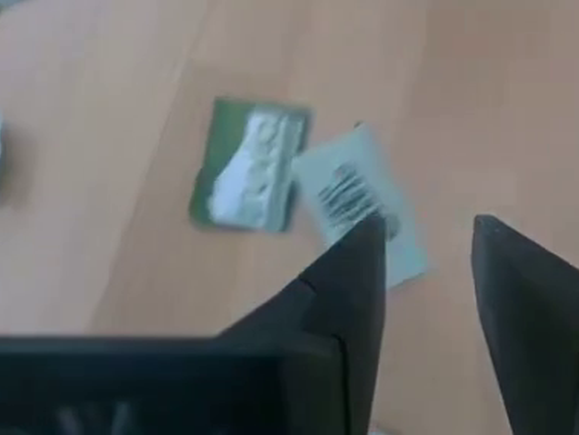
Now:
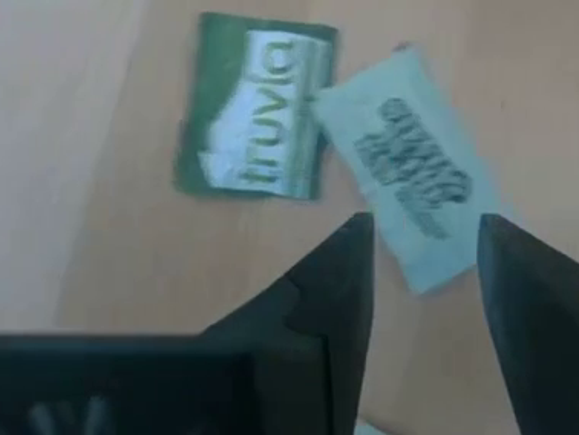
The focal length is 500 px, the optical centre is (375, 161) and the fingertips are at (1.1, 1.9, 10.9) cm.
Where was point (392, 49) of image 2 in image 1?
[352, 126]
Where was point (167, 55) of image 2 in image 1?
[190, 126]
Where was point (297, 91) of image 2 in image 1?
[278, 155]
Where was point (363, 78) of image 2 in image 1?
[326, 147]
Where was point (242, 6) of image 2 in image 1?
[245, 93]
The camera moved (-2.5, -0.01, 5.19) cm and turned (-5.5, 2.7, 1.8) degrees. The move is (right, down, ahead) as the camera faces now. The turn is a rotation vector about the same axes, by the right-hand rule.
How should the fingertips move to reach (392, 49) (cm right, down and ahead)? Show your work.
In image 1: (352, 126)
Lens distortion: small
Without the rotation = (352, 126) rotated by (5.5, -2.7, -1.8) degrees = (326, 78)
Parallax in x = 326 - 392 = -66 px
Pixels from centre = 326 - 375 = -49 px
Depth = (focal length * move right - pixels from centre * move ahead) / parallax = (500 * (-2.5) - (-49) * 5.19) / (-66) = (-1250 - (-254.31)) / (-66) = -995.69 / (-66) = 15.1 cm
Right of the camera = (x - centre x) * depth / focal length = (392 - 375) * 15.1 / 500 = 0.5 cm
Down from the camera = (y - centre y) * depth / focal length = (49 - 161) * 15.1 / 500 = -3.4 cm
Offset = (right, down, depth) - fingertips = (0.5, -3.4, 15.1) - (1.1, 1.9, 10.9) = (-0.6, -5.3, 4.2) cm
Between the fingers? no
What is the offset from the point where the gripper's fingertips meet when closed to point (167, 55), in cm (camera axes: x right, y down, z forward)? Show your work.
In image 1: (190, 126)
Lens distortion: small
Without the rotation = (190, 126) rotated by (5.5, -2.7, -1.8) degrees = (159, 83)
Parallax in y = 83 - 55 = 28 px
Pixels from centre = 83 - 161 = -78 px
Depth = (focal length * move down - pixels from centre * move ahead) / parallax = (500 * (-0.01) - (-78) * 5.19) / 28 = (-5 - (-404.82)) / 28 = 399.82 / 28 = 14.3 cm
Right of the camera = (x - centre x) * depth / focal length = (167 - 375) * 14.3 / 500 = -5.9 cm
Down from the camera = (y - centre y) * depth / focal length = (55 - 161) * 14.3 / 500 = -3.0 cm
Offset = (right, down, depth) - fingertips = (-5.9, -3.0, 14.3) - (1.1, 1.9, 10.9) = (-7.0, -4.9, 3.4) cm
Between the fingers? no
